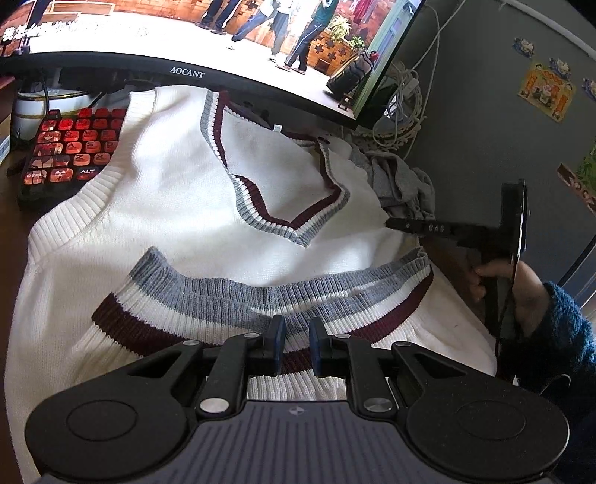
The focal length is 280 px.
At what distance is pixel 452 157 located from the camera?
436 millimetres

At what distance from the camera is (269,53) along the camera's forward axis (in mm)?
277

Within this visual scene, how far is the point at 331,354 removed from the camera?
0.099 meters

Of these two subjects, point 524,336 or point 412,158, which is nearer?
point 524,336

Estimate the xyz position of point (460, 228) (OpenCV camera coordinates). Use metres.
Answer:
(0.193, -0.037, 0.286)

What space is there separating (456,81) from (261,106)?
37.9 cm

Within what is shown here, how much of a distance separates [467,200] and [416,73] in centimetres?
26.3

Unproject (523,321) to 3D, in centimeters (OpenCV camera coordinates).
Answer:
(28.0, 7.6, 25.2)

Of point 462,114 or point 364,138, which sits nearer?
point 462,114

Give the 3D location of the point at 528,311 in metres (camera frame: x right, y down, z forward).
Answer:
(0.283, 0.064, 0.247)

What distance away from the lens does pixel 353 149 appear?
440mm

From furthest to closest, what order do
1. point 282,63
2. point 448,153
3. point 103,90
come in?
point 448,153 > point 282,63 > point 103,90

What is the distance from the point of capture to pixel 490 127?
0.368 meters

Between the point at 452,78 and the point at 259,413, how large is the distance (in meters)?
0.592

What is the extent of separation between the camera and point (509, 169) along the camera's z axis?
35.8 centimetres

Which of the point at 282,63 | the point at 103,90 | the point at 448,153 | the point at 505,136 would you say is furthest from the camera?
the point at 448,153

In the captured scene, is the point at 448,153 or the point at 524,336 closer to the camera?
the point at 524,336

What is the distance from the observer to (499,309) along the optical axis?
275 mm

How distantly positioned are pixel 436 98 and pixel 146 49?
0.494 meters

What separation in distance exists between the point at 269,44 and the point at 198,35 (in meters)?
0.092

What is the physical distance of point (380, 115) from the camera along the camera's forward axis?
0.477 metres

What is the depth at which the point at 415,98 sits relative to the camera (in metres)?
0.435

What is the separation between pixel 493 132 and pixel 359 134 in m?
0.268
